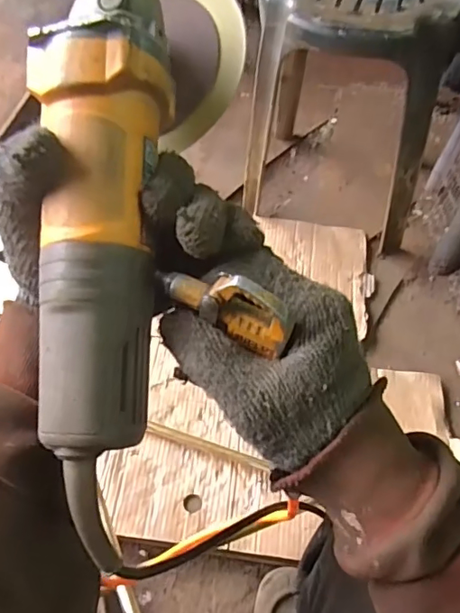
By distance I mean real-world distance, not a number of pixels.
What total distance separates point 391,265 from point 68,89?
84.0cm

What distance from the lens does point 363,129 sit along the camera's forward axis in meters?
1.250

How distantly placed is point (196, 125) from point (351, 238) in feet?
2.485

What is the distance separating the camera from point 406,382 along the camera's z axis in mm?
879

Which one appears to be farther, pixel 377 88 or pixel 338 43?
pixel 377 88

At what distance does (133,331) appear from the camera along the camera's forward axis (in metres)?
0.266

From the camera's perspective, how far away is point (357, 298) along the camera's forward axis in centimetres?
95.5

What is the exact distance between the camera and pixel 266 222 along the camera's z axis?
1.062 meters

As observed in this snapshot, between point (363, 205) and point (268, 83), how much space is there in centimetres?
35.4

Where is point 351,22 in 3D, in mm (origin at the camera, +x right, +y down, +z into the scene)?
(166, -388, 740)

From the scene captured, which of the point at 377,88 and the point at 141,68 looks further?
the point at 377,88

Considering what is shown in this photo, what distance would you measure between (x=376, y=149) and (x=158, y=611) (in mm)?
1003

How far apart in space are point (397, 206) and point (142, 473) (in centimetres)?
64.2

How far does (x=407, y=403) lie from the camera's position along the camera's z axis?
85.6 cm

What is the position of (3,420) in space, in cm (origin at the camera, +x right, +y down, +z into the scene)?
(-12.3, 6.2, 28.2)

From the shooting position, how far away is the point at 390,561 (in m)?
0.247

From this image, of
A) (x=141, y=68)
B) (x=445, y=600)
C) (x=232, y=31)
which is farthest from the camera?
(x=232, y=31)

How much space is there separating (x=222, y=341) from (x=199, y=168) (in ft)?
3.199

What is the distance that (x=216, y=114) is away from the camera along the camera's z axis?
0.334 meters

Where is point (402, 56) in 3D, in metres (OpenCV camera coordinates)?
(0.240, -0.348, 0.752)

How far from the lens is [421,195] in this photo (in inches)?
44.23

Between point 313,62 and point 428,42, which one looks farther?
point 313,62

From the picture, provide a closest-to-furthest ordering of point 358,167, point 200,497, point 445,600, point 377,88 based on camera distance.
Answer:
point 445,600, point 200,497, point 358,167, point 377,88
